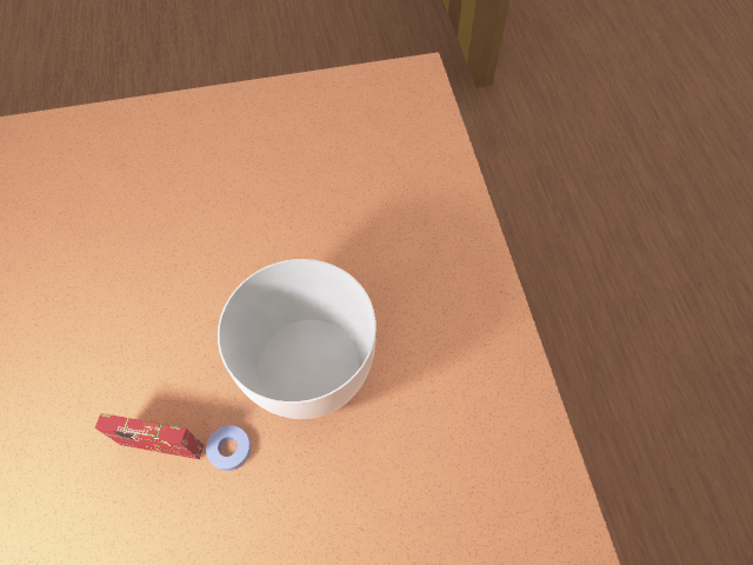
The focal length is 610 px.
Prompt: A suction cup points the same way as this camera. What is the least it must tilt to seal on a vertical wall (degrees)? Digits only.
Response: 61

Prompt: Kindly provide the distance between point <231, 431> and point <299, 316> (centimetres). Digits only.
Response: 23.2

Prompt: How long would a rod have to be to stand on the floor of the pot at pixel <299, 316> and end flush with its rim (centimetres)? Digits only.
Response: 16.2

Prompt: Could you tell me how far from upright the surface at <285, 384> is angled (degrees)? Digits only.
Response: 90

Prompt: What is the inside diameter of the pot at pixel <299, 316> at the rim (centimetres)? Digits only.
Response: 23.5

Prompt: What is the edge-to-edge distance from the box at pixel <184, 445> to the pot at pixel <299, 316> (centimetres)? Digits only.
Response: 9.8

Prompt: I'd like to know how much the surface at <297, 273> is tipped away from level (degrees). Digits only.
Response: 88

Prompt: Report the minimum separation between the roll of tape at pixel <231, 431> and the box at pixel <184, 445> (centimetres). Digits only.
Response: 1.0

